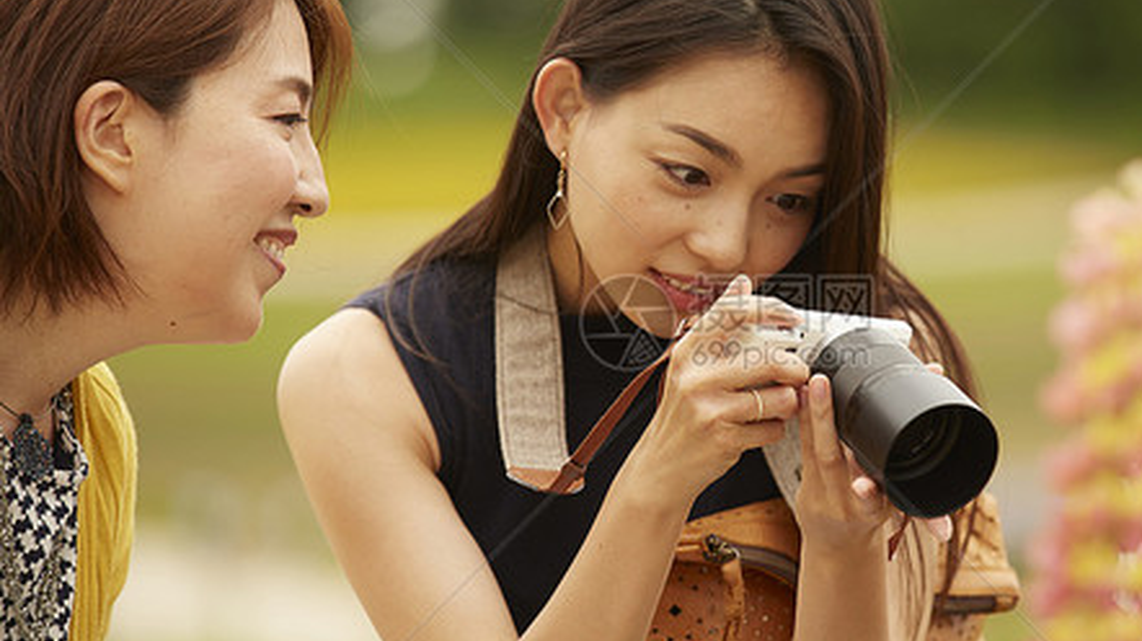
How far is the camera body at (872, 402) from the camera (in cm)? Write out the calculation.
Edges: (767, 448), (1000, 448)
Real span ~ 12.9 cm
Span in the image = 1000 - 767 = 233 px
Focal length ~ 6020 px
Depth = focal length * real span / span in the image = 6020 * 12.9 / 233 = 333.3 cm
